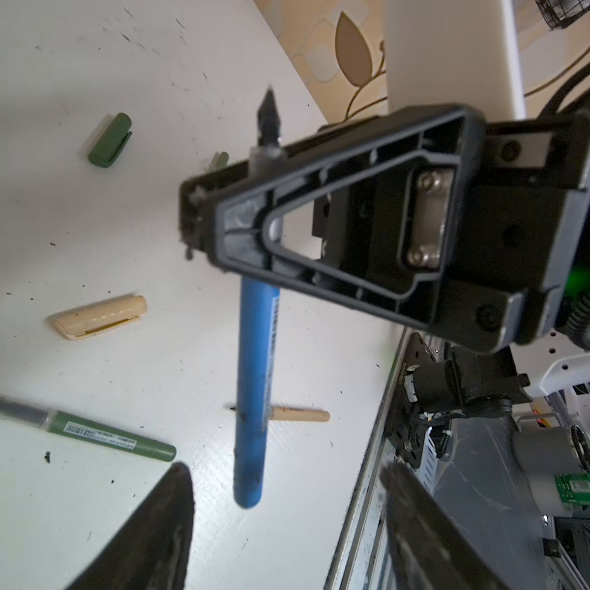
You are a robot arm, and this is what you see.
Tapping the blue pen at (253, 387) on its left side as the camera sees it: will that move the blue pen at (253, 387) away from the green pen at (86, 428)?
yes
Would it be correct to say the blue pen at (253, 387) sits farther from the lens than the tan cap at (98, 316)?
no
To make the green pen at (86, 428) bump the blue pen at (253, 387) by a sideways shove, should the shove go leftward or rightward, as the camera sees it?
rightward
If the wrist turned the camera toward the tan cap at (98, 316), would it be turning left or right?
left
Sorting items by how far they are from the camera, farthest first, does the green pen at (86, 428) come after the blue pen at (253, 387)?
no
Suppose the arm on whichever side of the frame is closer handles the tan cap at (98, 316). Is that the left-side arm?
yes
